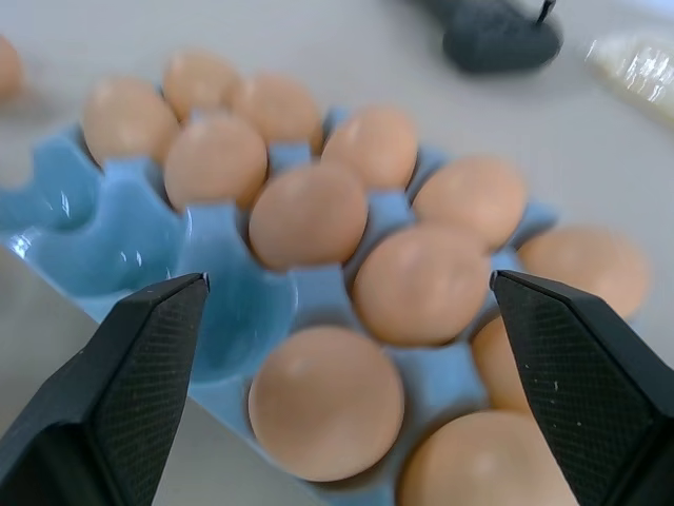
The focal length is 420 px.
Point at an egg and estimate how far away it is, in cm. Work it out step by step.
Location: (326, 400)
Edges: (269, 454), (385, 355)
Size in pixels = sqrt((385 - 269)^2 + (454 - 355)^2) = 153 px
Actual size ≈ 4.0 cm
Distance = focal length * actual size / size in pixels = 420 * 4.0 / 153 = 11.0 cm
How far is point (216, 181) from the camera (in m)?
0.170
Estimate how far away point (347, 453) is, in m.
0.101
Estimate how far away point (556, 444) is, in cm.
7.5
